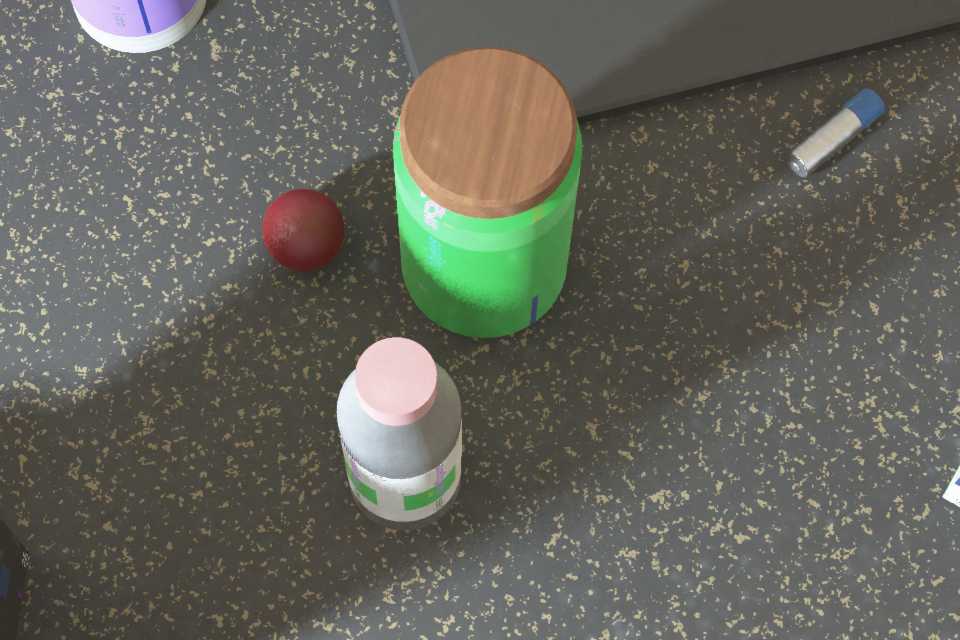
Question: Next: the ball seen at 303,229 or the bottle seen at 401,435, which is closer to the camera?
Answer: bottle

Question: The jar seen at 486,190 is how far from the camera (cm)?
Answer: 73.9

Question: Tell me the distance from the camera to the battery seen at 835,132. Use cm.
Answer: 89.0

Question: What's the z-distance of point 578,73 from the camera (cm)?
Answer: 90.2

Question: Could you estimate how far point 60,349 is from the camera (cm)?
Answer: 86.5

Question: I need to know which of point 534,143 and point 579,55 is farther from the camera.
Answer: point 579,55

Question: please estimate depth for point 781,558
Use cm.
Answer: 83.5

